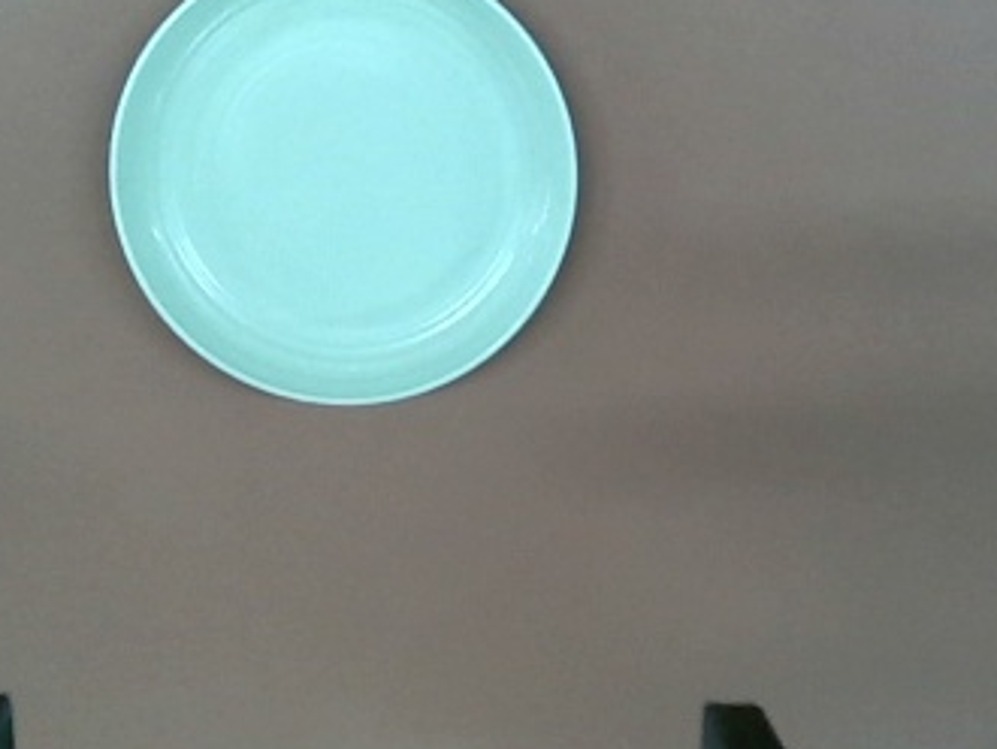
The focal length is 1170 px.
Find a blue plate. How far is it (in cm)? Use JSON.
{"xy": [348, 164], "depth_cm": 51.5}
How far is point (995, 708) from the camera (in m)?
0.59
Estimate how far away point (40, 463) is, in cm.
55.4
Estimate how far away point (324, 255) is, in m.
0.53
